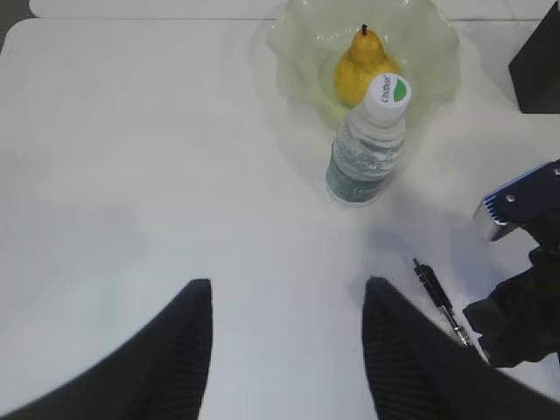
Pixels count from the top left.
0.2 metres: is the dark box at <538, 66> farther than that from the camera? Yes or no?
yes
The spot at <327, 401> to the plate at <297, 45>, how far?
approx. 0.391 metres
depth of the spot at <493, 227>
approx. 0.271 metres
